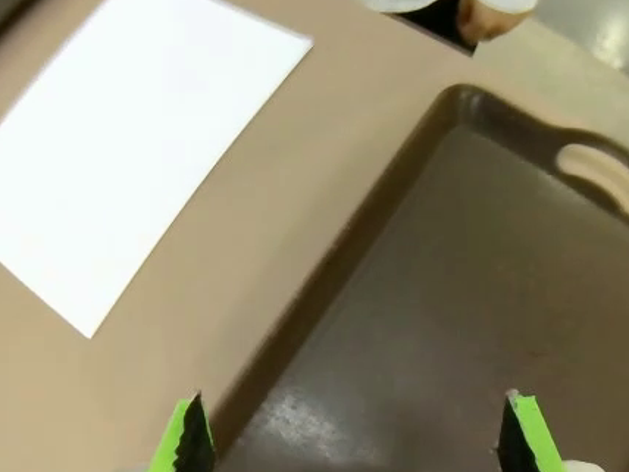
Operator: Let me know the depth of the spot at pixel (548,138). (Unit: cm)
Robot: About 37.1 centimetres
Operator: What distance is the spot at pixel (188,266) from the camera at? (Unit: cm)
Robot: About 37.1 centimetres
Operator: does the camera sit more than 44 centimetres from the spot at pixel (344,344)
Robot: No
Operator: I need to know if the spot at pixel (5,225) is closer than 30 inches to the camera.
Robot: Yes
